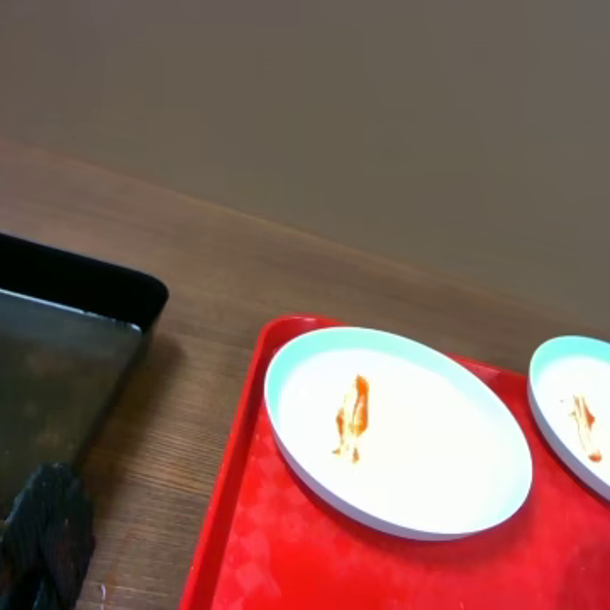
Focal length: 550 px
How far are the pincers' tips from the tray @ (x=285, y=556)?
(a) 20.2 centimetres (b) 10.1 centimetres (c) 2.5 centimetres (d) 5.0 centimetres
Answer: (a) 20.2 centimetres
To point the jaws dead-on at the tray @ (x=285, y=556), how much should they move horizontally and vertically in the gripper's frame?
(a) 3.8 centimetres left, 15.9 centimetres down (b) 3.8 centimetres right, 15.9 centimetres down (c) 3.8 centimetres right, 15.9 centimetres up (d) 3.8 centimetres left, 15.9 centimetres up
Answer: (a) 3.8 centimetres left, 15.9 centimetres down
